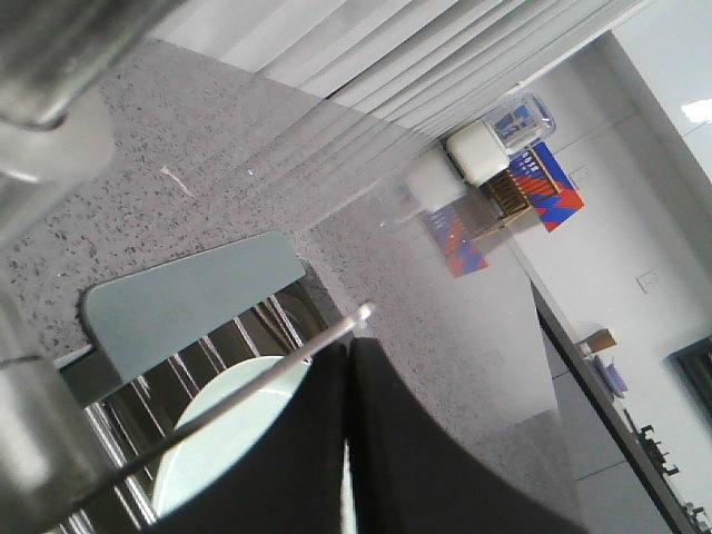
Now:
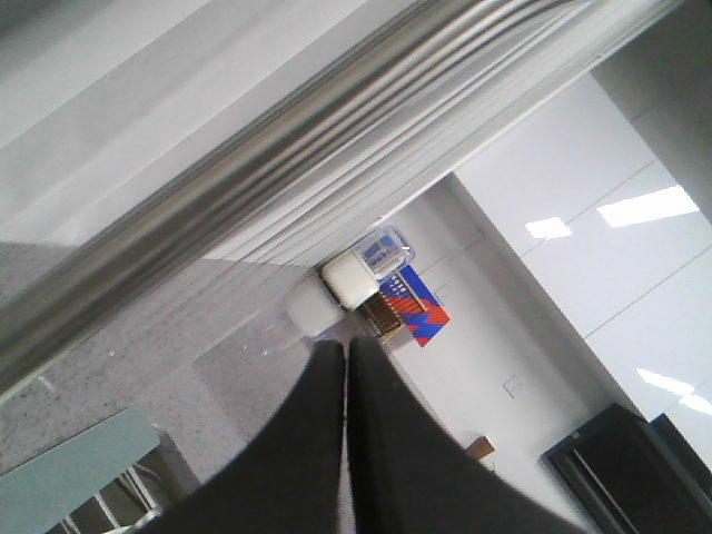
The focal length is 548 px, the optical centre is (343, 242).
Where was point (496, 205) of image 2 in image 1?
[662, 72]
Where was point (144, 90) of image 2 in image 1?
out of view
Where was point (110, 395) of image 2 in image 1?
[251, 214]
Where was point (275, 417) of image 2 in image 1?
on the gripper
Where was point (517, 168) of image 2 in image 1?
[695, 27]
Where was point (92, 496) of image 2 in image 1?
[237, 315]
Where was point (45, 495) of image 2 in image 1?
[185, 304]
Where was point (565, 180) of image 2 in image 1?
out of view
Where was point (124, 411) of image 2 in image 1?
[266, 233]
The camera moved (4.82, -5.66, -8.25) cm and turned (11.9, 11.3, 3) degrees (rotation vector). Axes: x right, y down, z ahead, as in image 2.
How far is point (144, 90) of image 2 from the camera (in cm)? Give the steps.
Match in image 1: out of view, so can't triangulate
Depth by eye ≈ 35.6 cm
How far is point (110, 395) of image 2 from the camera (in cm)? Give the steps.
Match in image 1: (251, 214)
Lens distortion: small
Without the rotation = (251, 214) rotated by (-11.9, -11.3, -3) degrees = (134, 339)
Disparity in y = 339 − 395 = -56 px
Pixels from centre = 339 − 242 = 97 px
Depth = (focal length × move down − pixels from centre × move ahead) / disparity = (548 × (-5.66) − 97 × (-8.25)) / (-56) = (-3101.68 − (-800.25)) / (-56) = -2301.43 / (-56) = 41.1 cm
